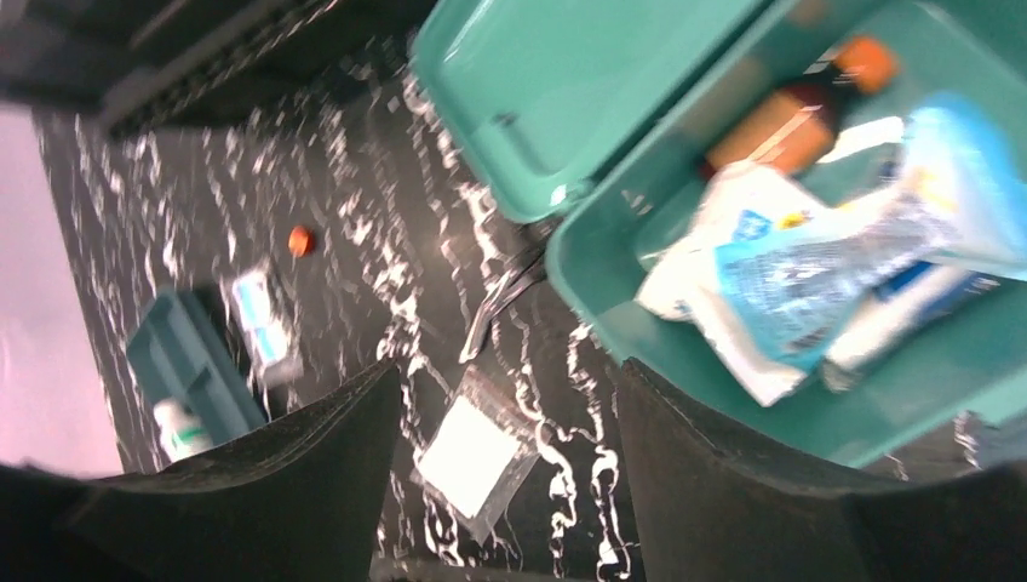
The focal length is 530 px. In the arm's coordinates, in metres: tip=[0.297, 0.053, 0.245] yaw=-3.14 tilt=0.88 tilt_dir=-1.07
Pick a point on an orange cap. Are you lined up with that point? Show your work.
Orange cap: pixel (865, 60)
Going straight down, the gripper lands at: (660, 294)
Error right in the picture ≈ 0.092 m
Error up in the picture ≈ 0.119 m
Picture right, in the arm's axes = (cos(yaw), sin(yaw)) = (cos(-3.14), sin(-3.14)) = (-1.000, -0.002)
Picture up, in the arm's axes = (-sin(yaw), cos(yaw)) = (0.002, -1.000)
Move = error right · picture right + error up · picture up = 0.092 · (-1.000, -0.002) + 0.119 · (0.002, -1.000) = (-0.092, -0.119) m
New position = tip + move = (0.297, 0.053) + (-0.092, -0.119) = (0.205, -0.066) m
Distance to move = √((-0.092)² + (-0.119)²) = 0.150 m
Lined up (within 0.02 m)? 0.150 ≥ 0.02, so no
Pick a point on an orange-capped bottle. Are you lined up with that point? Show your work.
Orange-capped bottle: pixel (786, 133)
Going straight down, the gripper lands at: (660, 294)
Error right in the picture ≈ 0.059 m
Error up in the picture ≈ 0.085 m
Picture right, in the arm's axes = (cos(yaw), sin(yaw)) = (cos(-3.14), sin(-3.14)) = (-1.000, -0.002)
Picture up, in the arm's axes = (-sin(yaw), cos(yaw)) = (0.002, -1.000)
Move = error right · picture right + error up · picture up = 0.059 · (-1.000, -0.002) + 0.085 · (0.002, -1.000) = (-0.059, -0.085) m
New position = tip + move = (0.297, 0.053) + (-0.059, -0.085) = (0.238, -0.032) m
Distance to move = √((-0.059)² + (-0.085)²) = 0.103 m
Lined up (within 0.02 m)? 0.103 ≥ 0.02, so no
